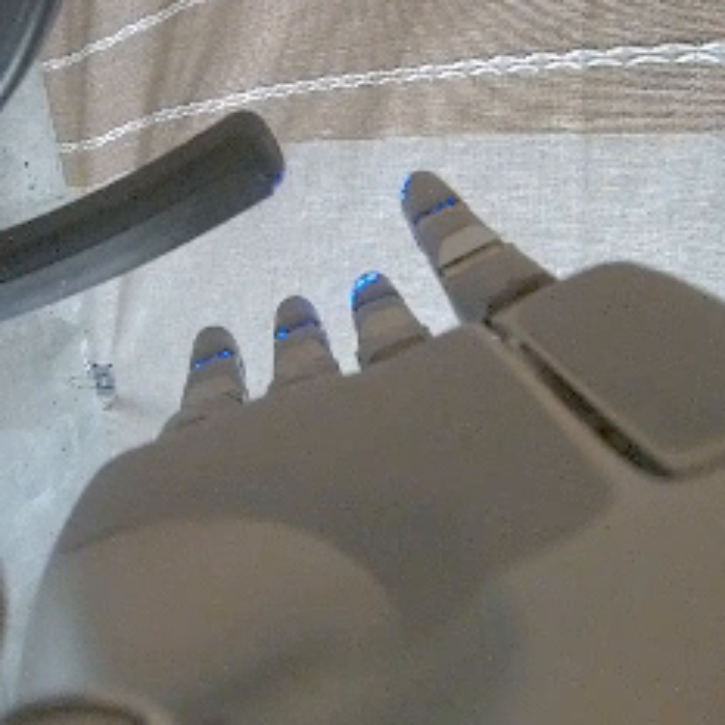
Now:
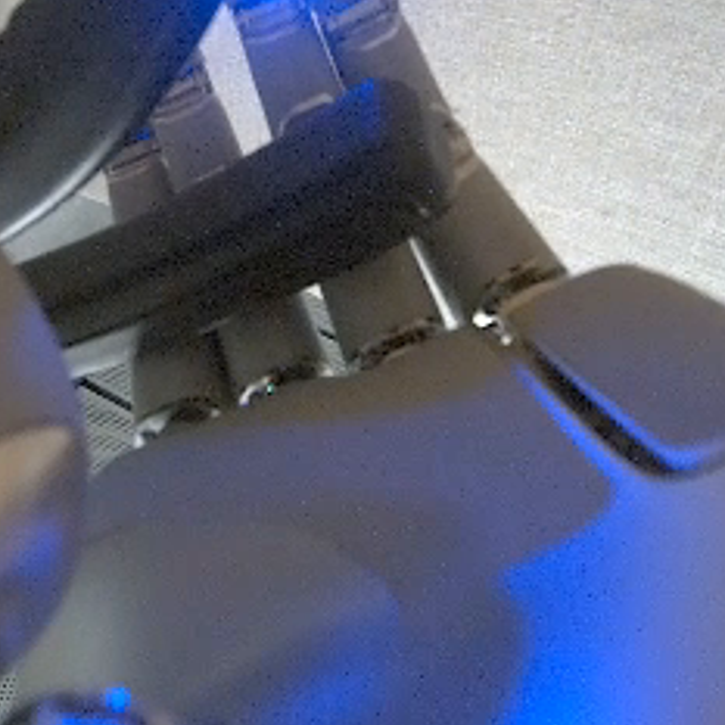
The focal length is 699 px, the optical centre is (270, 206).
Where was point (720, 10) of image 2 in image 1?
out of view
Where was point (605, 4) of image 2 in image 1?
[702, 268]
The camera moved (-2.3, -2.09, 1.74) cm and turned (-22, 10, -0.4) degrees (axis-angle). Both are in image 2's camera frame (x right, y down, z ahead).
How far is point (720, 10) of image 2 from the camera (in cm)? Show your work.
Match in image 1: out of view, so can't triangulate
Depth ≈ 45.5 cm
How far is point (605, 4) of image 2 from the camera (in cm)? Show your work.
Match in image 1: (702, 268)
Lens distortion: small, but non-square pixels can throw off triangulation
Depth ≈ 49.1 cm
